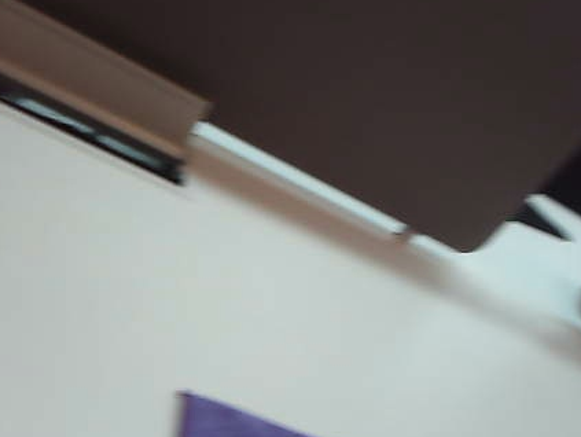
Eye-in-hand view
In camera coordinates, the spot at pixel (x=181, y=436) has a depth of 35.2 centimetres.
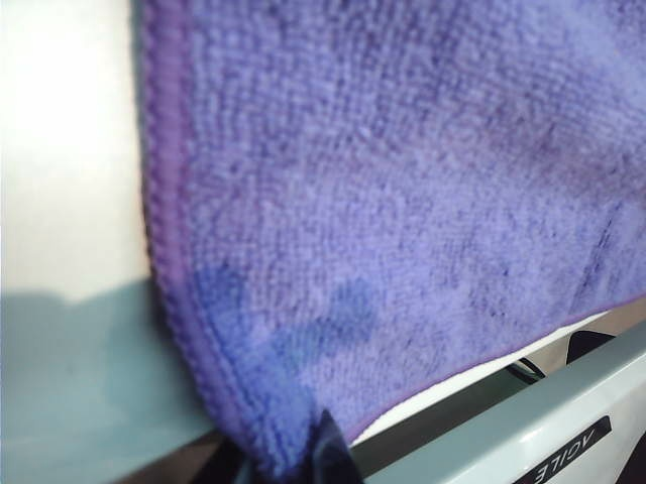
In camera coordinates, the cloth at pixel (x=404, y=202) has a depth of 10.0 centimetres.
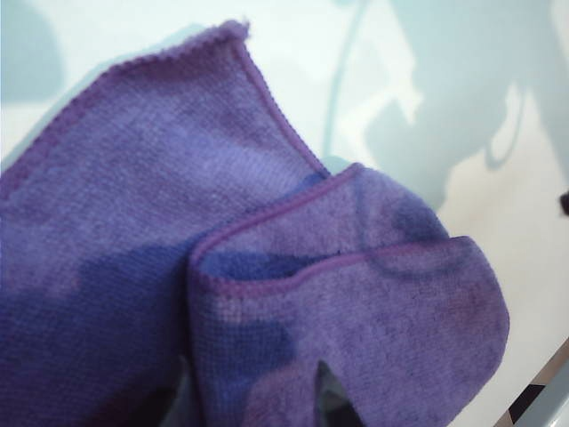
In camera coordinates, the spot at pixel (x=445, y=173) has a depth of 21.3 centimetres.
